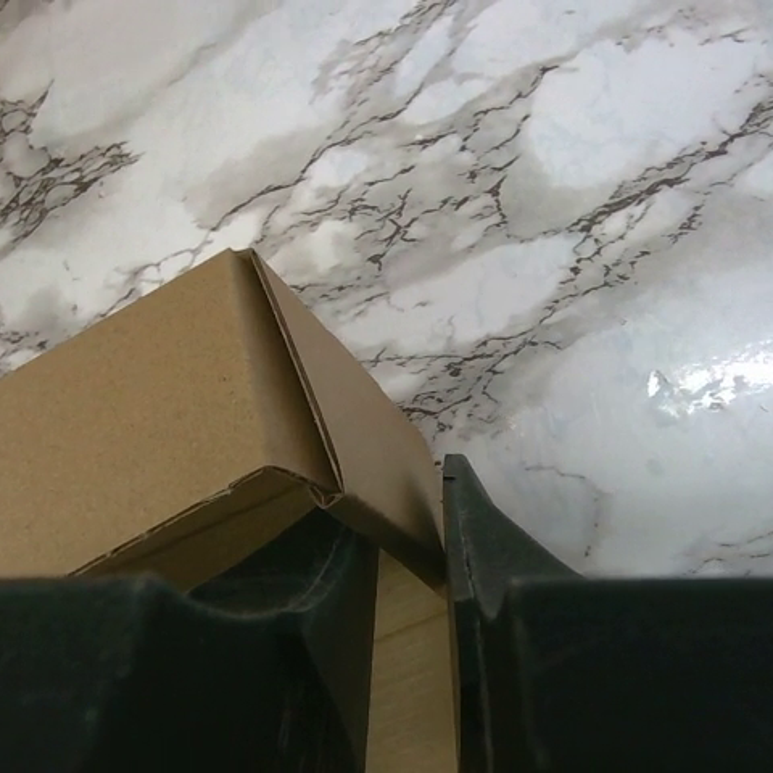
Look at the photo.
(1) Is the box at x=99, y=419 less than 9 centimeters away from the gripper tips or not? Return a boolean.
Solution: true
